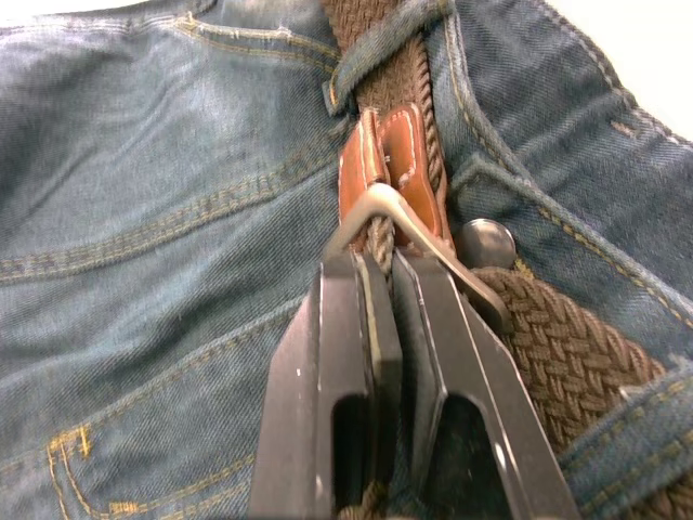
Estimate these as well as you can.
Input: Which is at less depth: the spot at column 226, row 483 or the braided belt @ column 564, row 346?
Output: the braided belt @ column 564, row 346
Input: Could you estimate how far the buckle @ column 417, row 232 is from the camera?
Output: 8.9cm
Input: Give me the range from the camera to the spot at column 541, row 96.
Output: 11.8cm
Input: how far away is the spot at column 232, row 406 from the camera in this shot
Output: 10.7cm
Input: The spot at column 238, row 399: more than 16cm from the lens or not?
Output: no
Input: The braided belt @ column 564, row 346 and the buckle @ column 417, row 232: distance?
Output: 3.5cm
